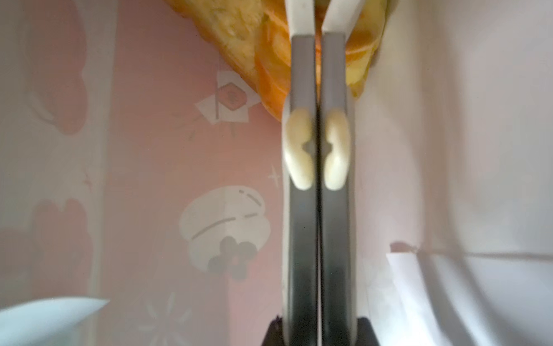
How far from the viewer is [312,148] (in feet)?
0.247

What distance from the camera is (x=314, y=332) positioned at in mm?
74

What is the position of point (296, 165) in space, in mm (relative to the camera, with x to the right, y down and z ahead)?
(6, -2, 72)

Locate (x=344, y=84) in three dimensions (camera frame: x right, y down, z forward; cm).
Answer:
(2.0, -2.3, 7.7)

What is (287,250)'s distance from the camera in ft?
0.247

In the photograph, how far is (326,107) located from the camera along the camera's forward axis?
7.6 centimetres

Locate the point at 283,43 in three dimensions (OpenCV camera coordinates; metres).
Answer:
(0.003, -0.045, 0.105)

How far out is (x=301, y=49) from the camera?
0.265ft

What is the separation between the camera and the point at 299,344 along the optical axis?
0.239ft

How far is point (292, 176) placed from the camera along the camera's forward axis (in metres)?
0.074

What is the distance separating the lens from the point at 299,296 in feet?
0.242

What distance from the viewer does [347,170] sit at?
7.3 cm
